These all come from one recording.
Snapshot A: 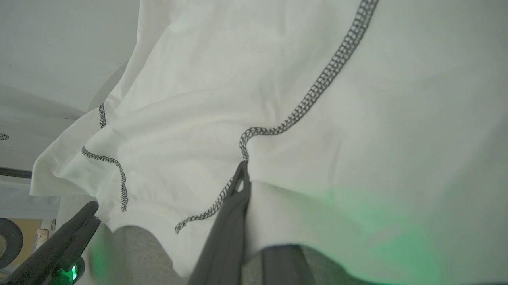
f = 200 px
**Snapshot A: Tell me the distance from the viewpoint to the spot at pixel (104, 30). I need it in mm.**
465 mm

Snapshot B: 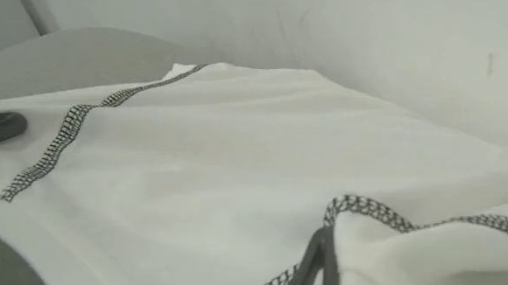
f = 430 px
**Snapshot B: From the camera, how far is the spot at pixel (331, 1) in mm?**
484 mm

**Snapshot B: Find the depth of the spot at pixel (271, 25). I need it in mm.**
578 mm

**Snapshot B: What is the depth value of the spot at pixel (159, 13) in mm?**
764 mm

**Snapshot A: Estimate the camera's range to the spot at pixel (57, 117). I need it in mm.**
787 mm

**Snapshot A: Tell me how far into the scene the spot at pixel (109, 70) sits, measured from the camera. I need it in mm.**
586 mm

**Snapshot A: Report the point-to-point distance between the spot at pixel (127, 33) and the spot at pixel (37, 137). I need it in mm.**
906 mm

